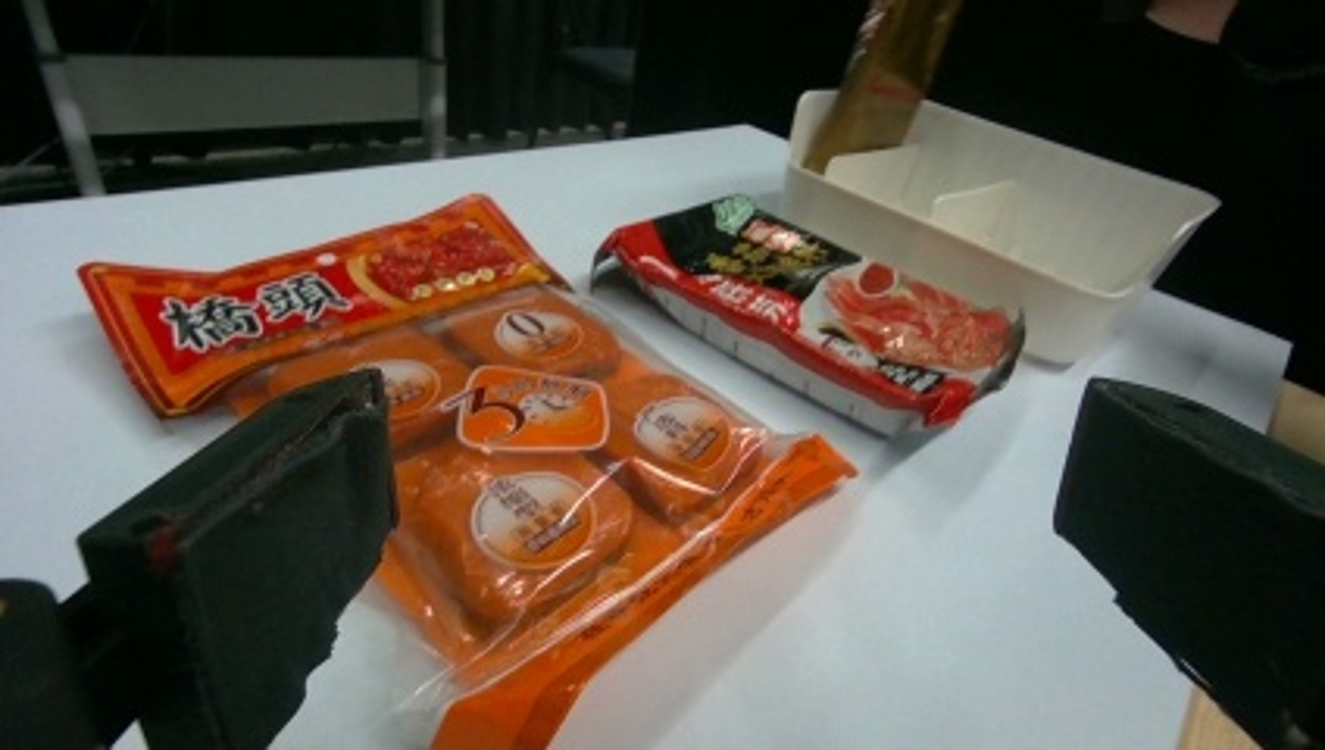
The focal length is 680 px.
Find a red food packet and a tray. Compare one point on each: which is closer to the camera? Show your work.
Red food packet: pixel (829, 314), depth ≈ 33.4 cm
Tray: pixel (1160, 195), depth ≈ 42.1 cm
Compare the depths: 33.4 < 42.1
Closer: red food packet
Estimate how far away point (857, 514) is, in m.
0.257
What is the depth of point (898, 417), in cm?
27.9
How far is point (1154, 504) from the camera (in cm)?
7.3
